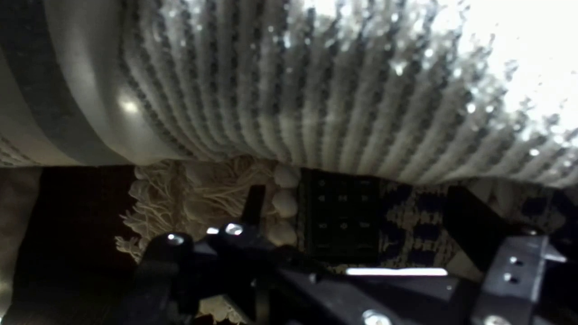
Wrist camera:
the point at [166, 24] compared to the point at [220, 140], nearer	point at [166, 24]
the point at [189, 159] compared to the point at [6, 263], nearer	point at [189, 159]
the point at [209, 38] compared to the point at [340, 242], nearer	point at [209, 38]
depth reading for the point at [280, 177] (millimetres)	201
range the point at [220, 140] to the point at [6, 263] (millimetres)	199
